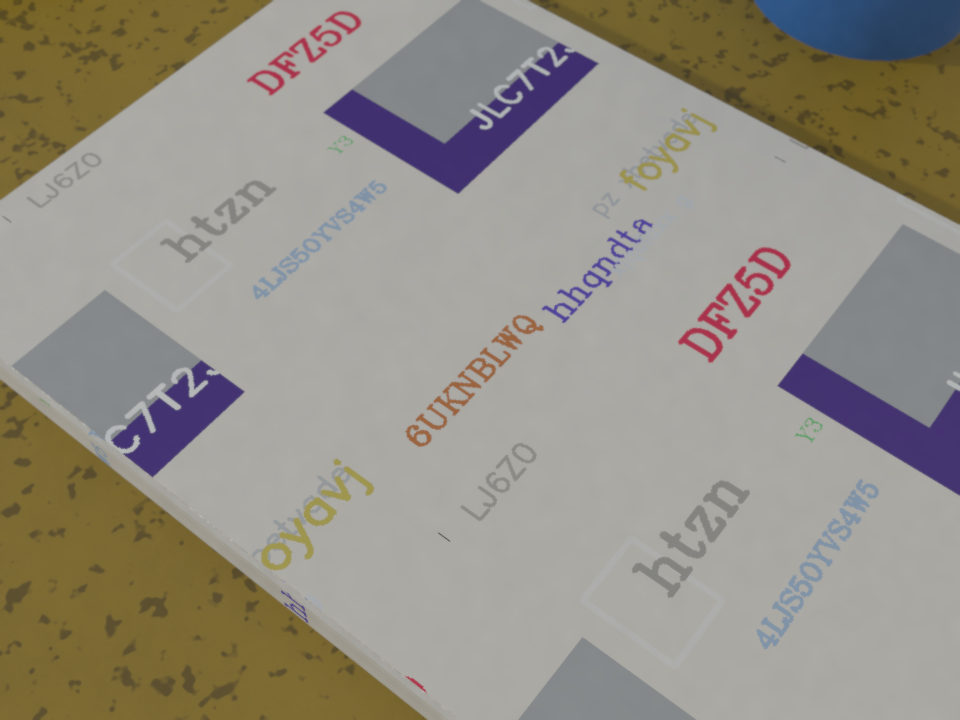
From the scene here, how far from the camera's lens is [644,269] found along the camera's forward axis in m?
0.26

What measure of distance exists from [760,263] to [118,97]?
0.527 feet

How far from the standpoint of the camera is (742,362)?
0.25 meters

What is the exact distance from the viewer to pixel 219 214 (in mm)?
267

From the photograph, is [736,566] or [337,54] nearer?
[736,566]

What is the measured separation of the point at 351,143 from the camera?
0.28 meters

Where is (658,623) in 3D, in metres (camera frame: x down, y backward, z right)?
(0.046, -0.215, 0.031)

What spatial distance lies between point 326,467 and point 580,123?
4.19 inches

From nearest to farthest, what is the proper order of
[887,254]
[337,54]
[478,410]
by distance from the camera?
[478,410]
[887,254]
[337,54]

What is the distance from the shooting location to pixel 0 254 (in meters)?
0.26

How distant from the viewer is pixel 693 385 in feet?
0.80

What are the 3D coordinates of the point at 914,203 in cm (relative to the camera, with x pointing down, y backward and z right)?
(-3.5, -27.2, 9.7)

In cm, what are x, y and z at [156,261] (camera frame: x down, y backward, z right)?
(-2.1, -25.9, -6.9)

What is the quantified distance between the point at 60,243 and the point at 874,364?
0.17 m

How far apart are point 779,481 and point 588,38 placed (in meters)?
0.13

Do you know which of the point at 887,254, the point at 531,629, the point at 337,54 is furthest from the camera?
the point at 337,54

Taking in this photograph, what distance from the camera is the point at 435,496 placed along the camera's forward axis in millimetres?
228

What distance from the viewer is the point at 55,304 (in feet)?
0.83

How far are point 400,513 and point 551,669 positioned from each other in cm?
4.0

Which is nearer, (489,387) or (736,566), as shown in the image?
(736,566)

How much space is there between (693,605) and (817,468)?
0.127ft

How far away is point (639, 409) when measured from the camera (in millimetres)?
240

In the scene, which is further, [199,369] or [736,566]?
[199,369]
